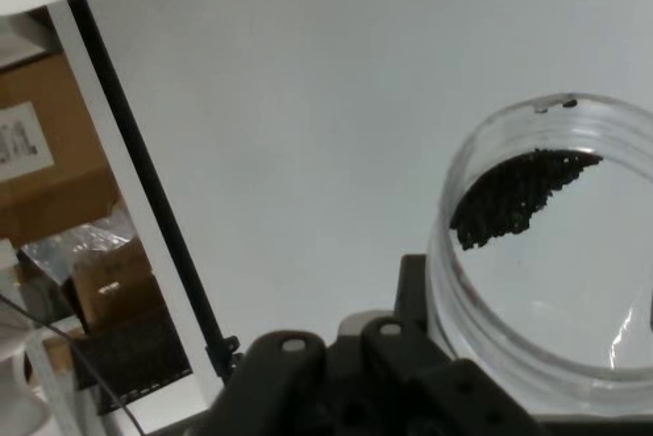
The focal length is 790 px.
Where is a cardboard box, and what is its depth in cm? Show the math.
Location: (57, 181)
Opposite edges: (9, 72), (64, 228)
Span in pixels = √((64 − 9)² + (228 − 72)²) = 165 px
Physical span ≈ 23.4 cm
Depth = focal length × physical span / span in pixels = 790 × 23.4 / 165 = 112.0 cm
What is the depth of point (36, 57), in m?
1.125
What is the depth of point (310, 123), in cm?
99.1
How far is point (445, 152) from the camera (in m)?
0.996
